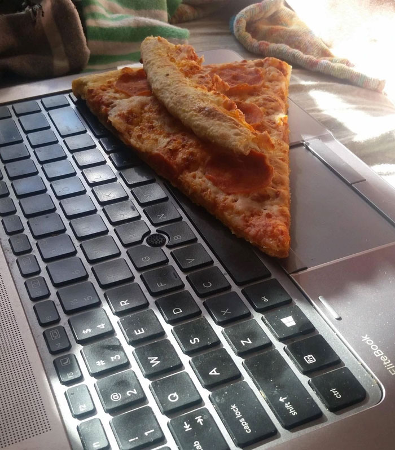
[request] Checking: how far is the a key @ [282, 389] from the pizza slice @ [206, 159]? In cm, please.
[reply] 16 cm
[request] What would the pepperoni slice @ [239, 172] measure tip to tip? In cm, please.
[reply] 4 cm
